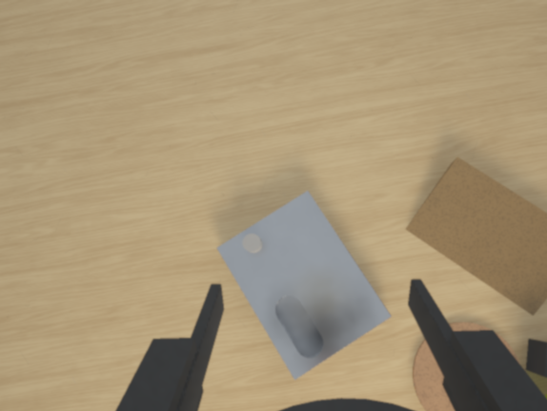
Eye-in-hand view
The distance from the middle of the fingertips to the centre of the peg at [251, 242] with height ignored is 7.6cm.
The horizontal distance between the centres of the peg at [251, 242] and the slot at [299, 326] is 8.7cm.
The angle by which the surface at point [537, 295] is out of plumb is 77 deg.
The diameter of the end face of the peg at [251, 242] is 1.7cm.
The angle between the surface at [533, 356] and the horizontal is 90 deg.
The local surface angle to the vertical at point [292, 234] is 90 deg.
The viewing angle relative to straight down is 15 deg.
